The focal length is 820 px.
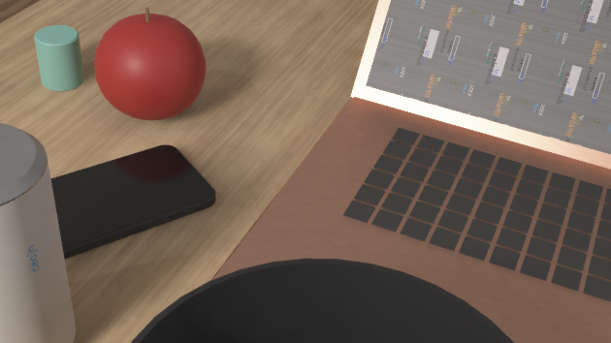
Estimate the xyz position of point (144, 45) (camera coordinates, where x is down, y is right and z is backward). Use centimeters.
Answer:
(-8.6, -10.9, -56.6)

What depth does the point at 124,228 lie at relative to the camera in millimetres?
505

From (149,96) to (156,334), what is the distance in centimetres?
27.0

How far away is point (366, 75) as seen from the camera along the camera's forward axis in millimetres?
632

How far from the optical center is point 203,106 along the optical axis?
0.63 meters

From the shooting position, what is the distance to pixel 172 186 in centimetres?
53.9

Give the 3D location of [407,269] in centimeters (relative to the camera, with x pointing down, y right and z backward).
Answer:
(5.8, 6.0, -48.4)

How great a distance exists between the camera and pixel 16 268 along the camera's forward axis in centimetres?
37.1

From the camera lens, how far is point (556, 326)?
1.491 feet

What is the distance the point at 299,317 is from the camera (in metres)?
0.38

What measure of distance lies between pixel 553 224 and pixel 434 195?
0.08 meters

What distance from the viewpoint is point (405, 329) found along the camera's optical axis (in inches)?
14.78

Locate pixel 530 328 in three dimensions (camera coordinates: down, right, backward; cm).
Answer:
(8.8, 12.5, -45.2)

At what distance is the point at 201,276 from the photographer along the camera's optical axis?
486 mm

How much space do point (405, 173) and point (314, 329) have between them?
0.640 feet
